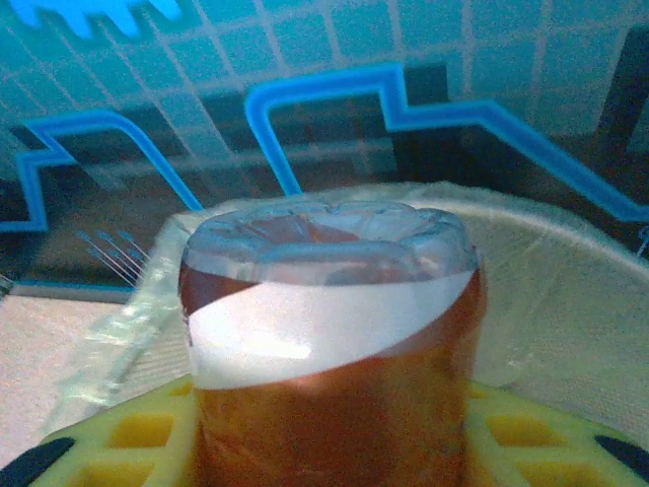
Operator: Report the depth value at the spot at [135, 65]. Roughly is fine. Say it as you would aloud.
Robot: Twenty-eight centimetres.
Operator: Determine whether the spot at [536, 309] is positioned at a distance of less than 10 centimetres from the camera. (yes/no)
Robot: No.
Operator: the depth at the spot at [469, 140]? Roughly is fine. Say it as you would aloud.
Robot: Twenty-seven centimetres.
